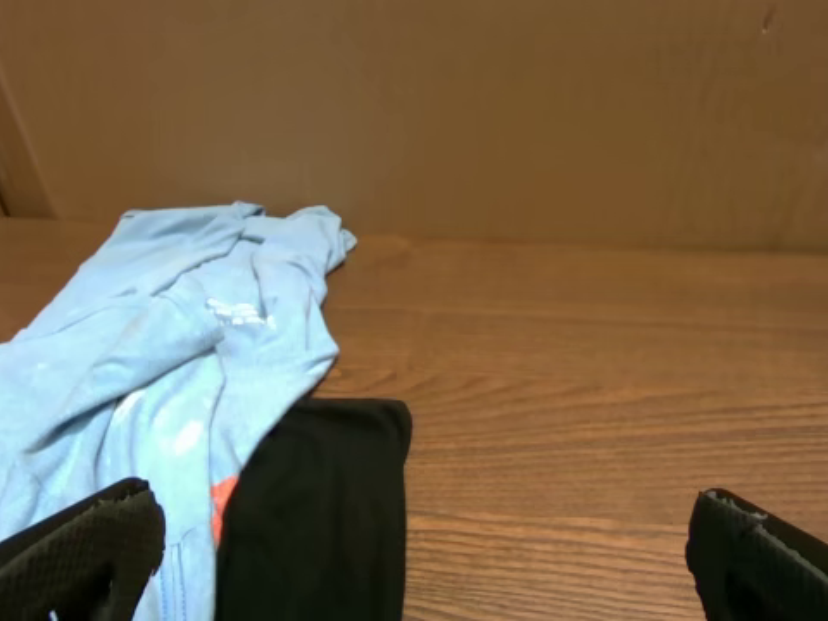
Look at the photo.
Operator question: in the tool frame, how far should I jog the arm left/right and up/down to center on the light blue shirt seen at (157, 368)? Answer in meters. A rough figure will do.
Left 0.16 meters and down 0.10 meters.
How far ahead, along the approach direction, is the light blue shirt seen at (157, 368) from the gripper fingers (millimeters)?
208 millimeters.
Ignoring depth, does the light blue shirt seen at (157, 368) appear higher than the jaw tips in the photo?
Yes.
